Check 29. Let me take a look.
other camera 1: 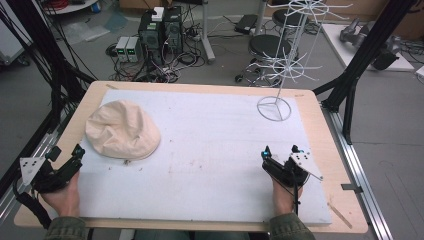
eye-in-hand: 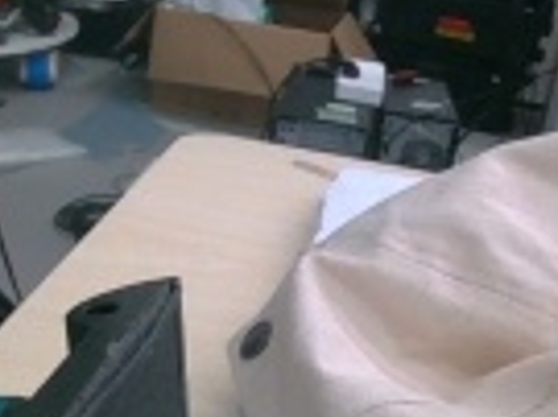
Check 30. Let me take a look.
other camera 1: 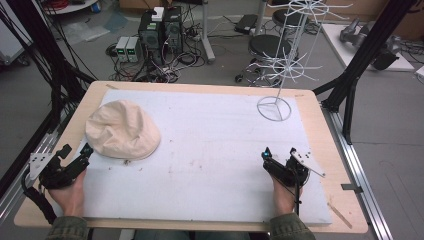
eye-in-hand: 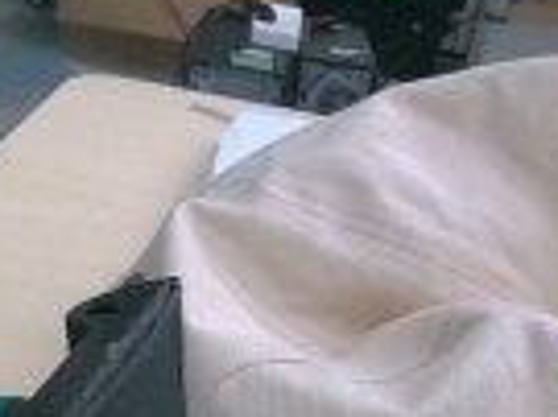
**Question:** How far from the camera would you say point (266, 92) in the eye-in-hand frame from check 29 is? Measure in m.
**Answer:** approx. 2.60m

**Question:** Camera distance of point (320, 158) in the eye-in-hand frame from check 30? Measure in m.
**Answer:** approx. 0.26m

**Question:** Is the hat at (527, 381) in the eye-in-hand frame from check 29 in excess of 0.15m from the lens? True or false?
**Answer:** true

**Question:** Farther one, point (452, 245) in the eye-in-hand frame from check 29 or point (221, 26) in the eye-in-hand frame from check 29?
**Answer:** point (221, 26) in the eye-in-hand frame from check 29

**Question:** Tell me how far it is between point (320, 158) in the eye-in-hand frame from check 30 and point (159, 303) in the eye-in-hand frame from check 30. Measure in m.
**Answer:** approx. 0.16m

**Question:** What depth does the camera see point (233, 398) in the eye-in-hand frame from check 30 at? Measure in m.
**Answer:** approx. 0.19m

